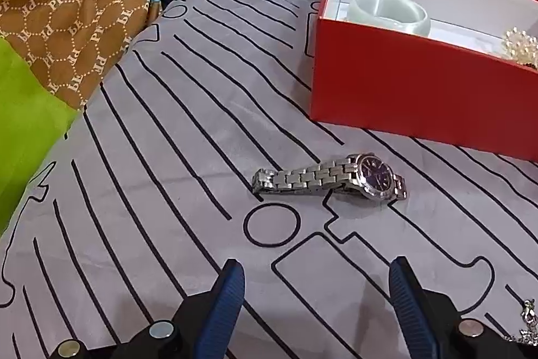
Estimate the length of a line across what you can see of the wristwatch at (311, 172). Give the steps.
Physical size ≈ 7.4 cm
Edges: (258, 169), (402, 178)
Size in the image = √((402 - 258)² + (178 - 169)²) = 144 px
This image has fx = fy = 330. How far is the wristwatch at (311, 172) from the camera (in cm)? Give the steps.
Distance from the camera = focal length · physical size / size in the image = 330 · 7.4 / 144 = 17.0 cm
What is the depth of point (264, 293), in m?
0.132
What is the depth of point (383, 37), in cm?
14.3
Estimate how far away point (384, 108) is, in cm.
17.8
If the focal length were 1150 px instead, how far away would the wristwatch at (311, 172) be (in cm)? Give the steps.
Distance from the camera = focal length · physical size / size in the image = 1150 · 7.4 / 144 = 59.1 cm
